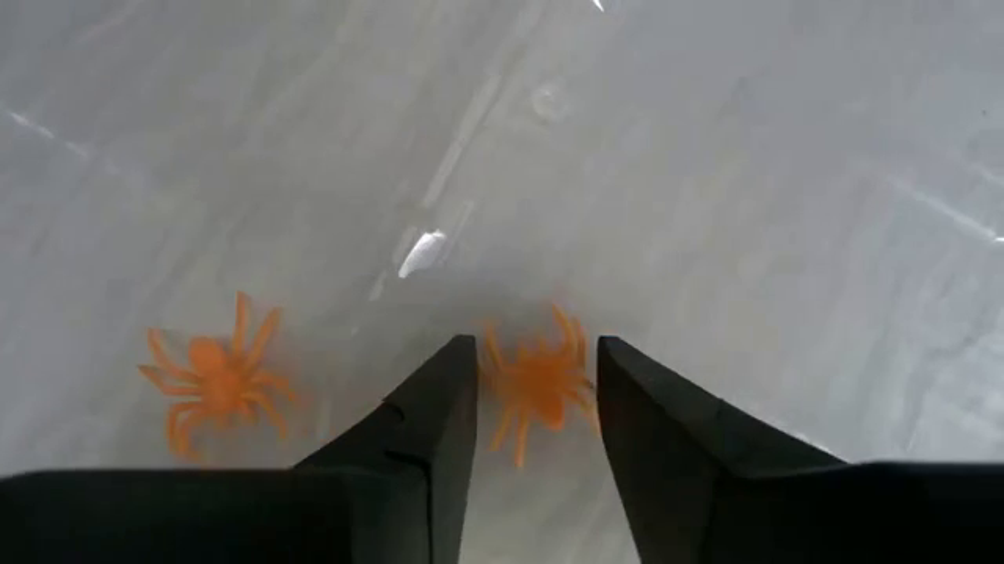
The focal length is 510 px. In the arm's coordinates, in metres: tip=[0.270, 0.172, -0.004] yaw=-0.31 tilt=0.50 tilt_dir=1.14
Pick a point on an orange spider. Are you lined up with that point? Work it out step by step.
Orange spider: at (537, 384)
Where the gripper would land: (545, 366)
Gap right in the picture ≈ -0.002 m
Gap up in the picture ≈ -0.004 m
Picture right, in the arm's axes = (cos(yaw), sin(yaw)) = (cos(-0.31), sin(-0.31)) = (0.952, -0.305)
Picture up, in the arm's axes = (-sin(yaw), cos(yaw)) = (0.305, 0.952)
Move = gap right × picture right + gap up × picture up = -0.002 × (0.952, -0.305) + (-0.004) × (0.305, 0.952) = (-0.003, -0.003) m
Target = tip + move = (0.270, 0.172) + (-0.003, -0.003) = (0.267, 0.169) m
Length of the move = √((-0.003)² + (-0.003)²) = 0.004 m
Lined up (within 0.02 m)? 0.004 < 0.02, so yes
